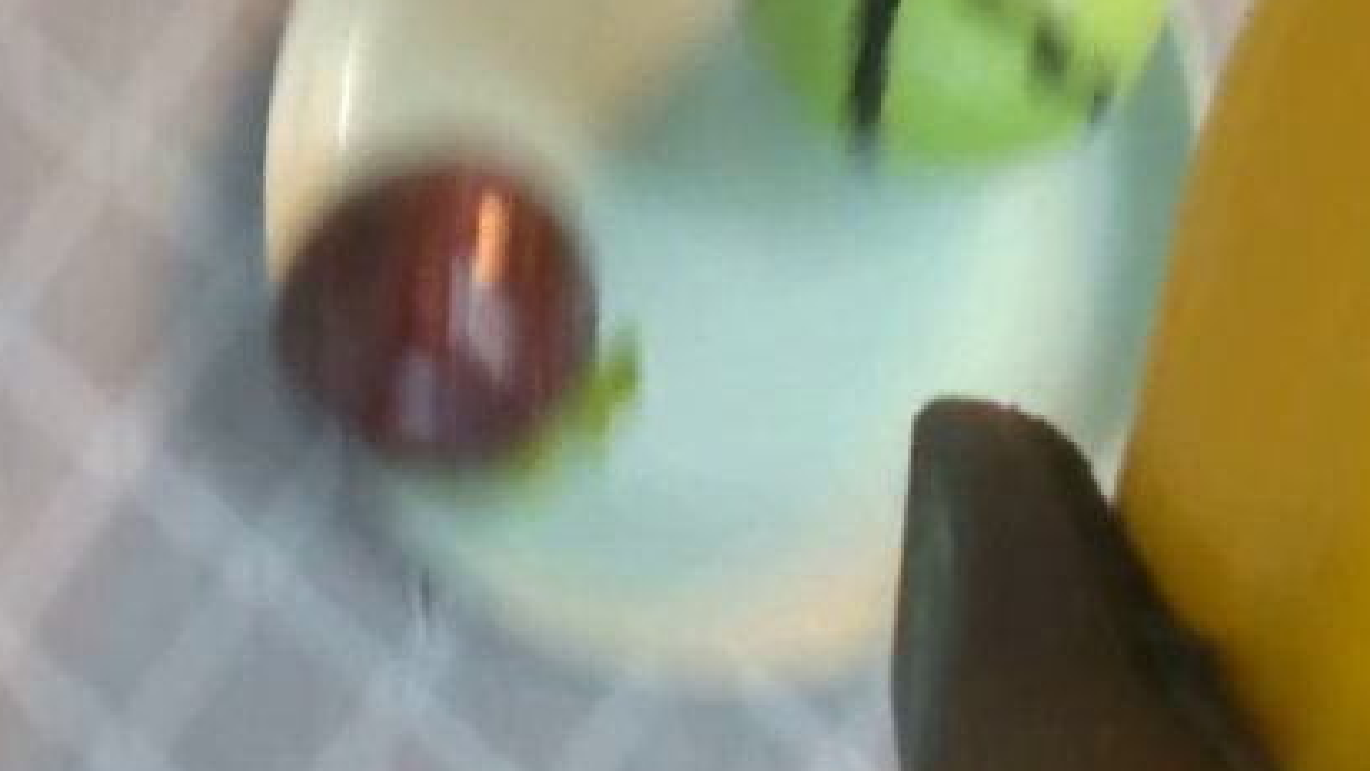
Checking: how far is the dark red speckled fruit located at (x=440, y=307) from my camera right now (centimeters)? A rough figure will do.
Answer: About 41 cm from the camera.
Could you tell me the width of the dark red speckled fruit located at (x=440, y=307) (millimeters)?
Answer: I'd put it at 62 mm.
